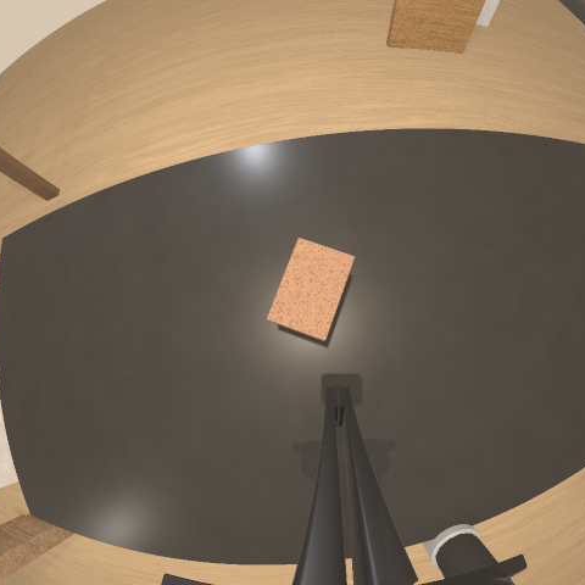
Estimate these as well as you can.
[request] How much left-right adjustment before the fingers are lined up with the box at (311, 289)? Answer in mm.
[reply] left 16 mm
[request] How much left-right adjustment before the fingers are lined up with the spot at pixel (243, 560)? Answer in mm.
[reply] left 131 mm
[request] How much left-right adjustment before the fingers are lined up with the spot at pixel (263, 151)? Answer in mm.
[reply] left 98 mm
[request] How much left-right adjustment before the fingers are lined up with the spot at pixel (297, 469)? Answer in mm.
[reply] left 37 mm
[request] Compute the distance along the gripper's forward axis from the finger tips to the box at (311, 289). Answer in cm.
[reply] 19 cm
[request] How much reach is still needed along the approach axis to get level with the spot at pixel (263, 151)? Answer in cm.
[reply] 40 cm
